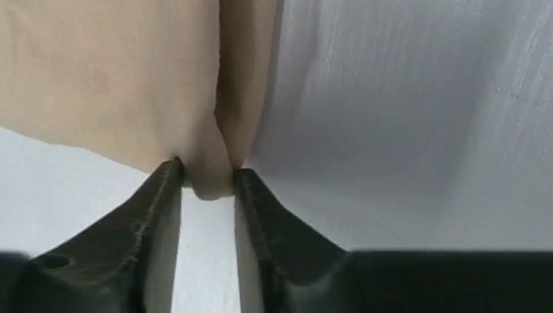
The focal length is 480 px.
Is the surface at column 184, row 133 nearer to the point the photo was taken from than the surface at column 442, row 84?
no

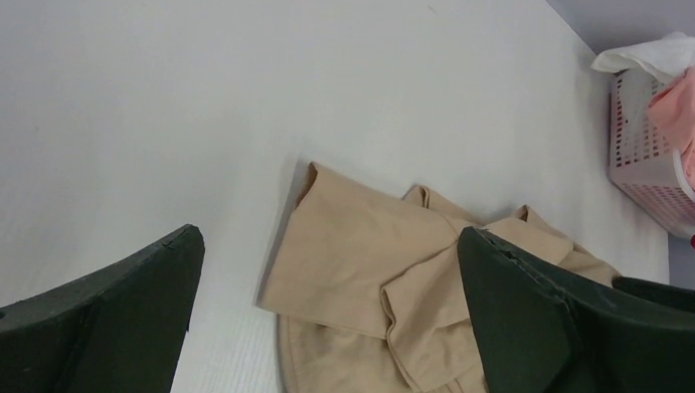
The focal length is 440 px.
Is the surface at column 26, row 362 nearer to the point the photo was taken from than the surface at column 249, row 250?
yes

